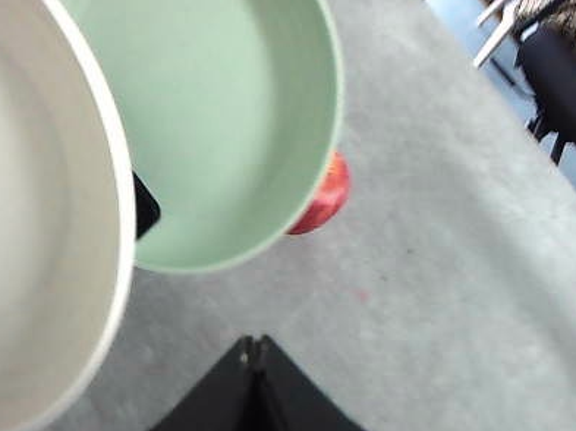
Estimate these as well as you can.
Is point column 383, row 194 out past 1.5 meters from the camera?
Nope
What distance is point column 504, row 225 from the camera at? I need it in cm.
Estimated at 72.1 centimeters.
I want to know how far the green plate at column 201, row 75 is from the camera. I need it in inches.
Looks like 14.0 inches.
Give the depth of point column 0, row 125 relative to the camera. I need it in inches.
10.0 inches from the camera.
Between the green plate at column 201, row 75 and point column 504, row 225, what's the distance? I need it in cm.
Around 46.5 centimeters.
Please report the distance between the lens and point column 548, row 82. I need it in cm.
Around 196.1 centimeters.
